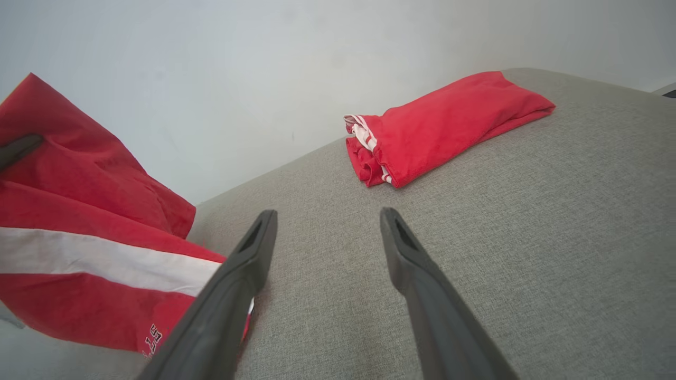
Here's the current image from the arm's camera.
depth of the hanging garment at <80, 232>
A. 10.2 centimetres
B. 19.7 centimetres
B
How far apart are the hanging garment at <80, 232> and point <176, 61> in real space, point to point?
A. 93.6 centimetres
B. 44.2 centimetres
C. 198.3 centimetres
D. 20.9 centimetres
B
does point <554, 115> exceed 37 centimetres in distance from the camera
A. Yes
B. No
B
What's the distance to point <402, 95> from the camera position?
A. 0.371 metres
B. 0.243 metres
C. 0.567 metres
C
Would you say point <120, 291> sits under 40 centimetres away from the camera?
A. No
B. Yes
B
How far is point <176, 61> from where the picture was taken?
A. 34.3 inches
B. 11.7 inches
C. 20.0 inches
C
